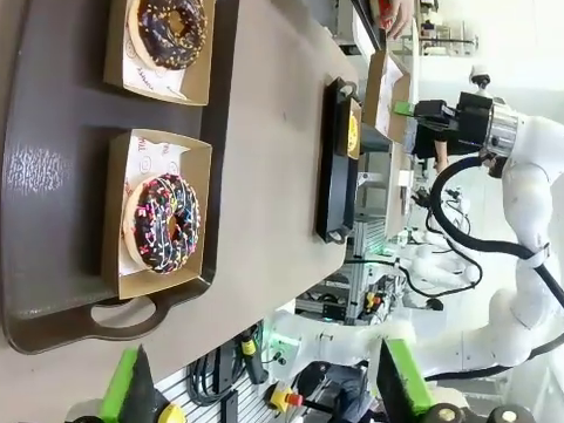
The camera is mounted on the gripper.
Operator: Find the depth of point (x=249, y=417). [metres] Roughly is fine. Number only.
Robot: 1.09
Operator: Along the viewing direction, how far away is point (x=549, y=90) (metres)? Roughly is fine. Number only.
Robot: 3.96
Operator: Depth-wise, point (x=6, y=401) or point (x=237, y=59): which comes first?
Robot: point (x=6, y=401)
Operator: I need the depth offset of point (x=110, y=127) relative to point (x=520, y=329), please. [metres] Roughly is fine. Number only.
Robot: -0.45
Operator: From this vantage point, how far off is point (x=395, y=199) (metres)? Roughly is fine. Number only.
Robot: 2.96
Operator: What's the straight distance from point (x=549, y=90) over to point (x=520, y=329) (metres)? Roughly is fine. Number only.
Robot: 4.32
